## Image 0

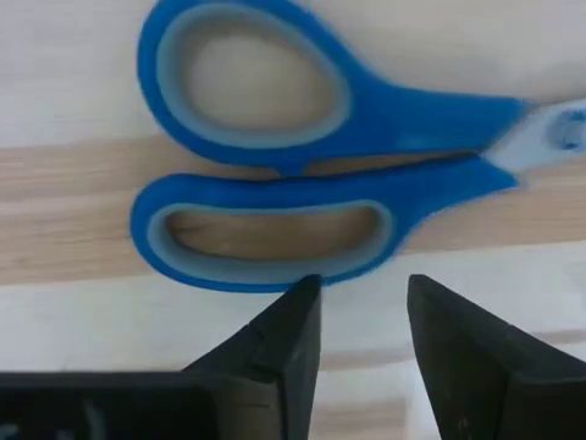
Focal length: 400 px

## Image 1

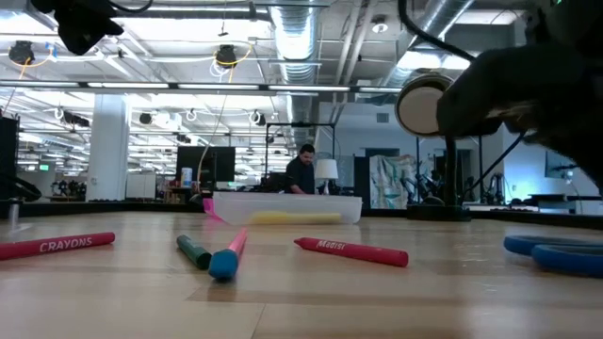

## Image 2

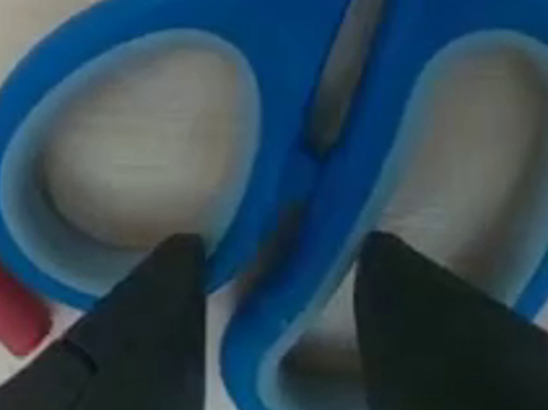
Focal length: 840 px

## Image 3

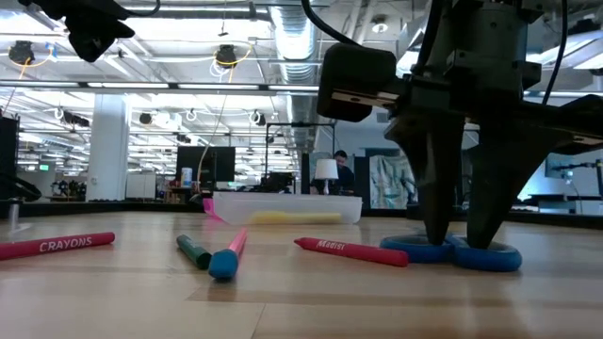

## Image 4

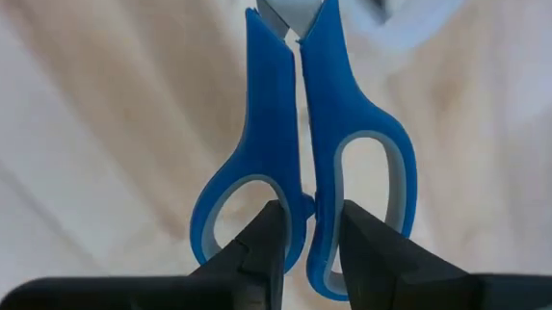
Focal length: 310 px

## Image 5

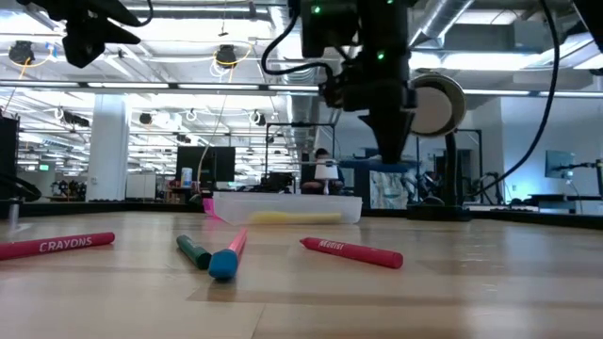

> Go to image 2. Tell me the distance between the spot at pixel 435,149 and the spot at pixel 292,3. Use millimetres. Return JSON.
{"value_mm": 29}
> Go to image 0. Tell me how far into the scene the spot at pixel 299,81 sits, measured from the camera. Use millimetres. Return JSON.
{"value_mm": 98}
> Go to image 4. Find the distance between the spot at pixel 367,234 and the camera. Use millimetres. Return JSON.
{"value_mm": 77}
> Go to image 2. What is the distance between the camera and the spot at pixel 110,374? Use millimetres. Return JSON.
{"value_mm": 69}
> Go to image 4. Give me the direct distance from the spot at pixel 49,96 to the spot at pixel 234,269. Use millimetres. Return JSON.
{"value_mm": 142}
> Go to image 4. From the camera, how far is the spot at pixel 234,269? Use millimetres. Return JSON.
{"value_mm": 60}
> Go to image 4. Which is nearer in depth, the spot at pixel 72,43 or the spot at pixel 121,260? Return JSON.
{"value": "spot at pixel 72,43"}
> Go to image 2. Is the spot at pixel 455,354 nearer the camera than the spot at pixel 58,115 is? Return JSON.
{"value": true}
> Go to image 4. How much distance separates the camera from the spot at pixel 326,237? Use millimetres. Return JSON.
{"value_mm": 97}
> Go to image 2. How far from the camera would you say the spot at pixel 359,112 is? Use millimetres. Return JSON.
{"value_mm": 101}
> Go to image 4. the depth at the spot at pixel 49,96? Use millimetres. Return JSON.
{"value_mm": 148}
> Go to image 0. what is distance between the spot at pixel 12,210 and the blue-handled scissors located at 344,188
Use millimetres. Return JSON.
{"value_mm": 86}
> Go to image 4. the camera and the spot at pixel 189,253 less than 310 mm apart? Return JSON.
{"value": true}
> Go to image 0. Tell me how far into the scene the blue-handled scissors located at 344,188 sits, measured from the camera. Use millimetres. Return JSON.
{"value_mm": 101}
